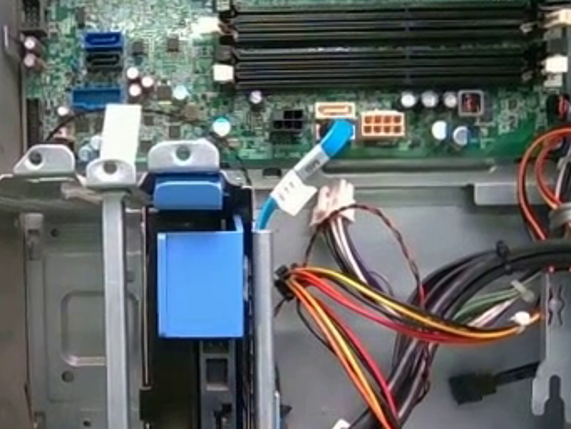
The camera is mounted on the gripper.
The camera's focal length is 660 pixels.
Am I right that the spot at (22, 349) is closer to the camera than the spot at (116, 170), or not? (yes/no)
no
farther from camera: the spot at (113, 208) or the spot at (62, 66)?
the spot at (62, 66)
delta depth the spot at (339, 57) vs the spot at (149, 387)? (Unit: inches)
approx. 5.6 inches
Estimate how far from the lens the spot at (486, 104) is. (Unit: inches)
approx. 12.5 inches
